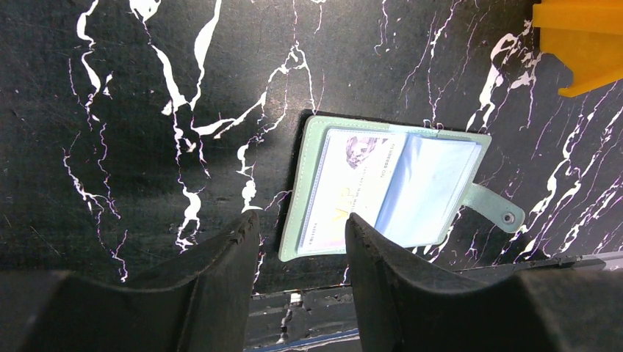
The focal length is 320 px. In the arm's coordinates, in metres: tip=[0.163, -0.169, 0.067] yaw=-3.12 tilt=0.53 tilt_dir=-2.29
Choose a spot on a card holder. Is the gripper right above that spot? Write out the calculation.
Card holder: pixel (388, 171)
Spot straight below the gripper: (269, 169)
Error right in the picture ~ 0.082 m
Error up in the picture ~ -0.013 m
Picture right, in the arm's axes = (cos(yaw), sin(yaw)) = (cos(-3.12), sin(-3.12)) = (-1.000, -0.022)
Picture up, in the arm's axes = (-sin(yaw), cos(yaw)) = (0.022, -1.000)
Move = error right * picture right + error up * picture up = 0.082 * (-1.000, -0.022) + (-0.013) * (0.022, -1.000) = (-0.082, 0.011) m
Target = tip + move = (0.163, -0.169) + (-0.082, 0.011) = (0.081, -0.158) m
Length of the move = sqrt((-0.082)**2 + 0.011**2) = 0.083 m
Lined up (within 0.02 m)? 0.083 >= 0.02, so no
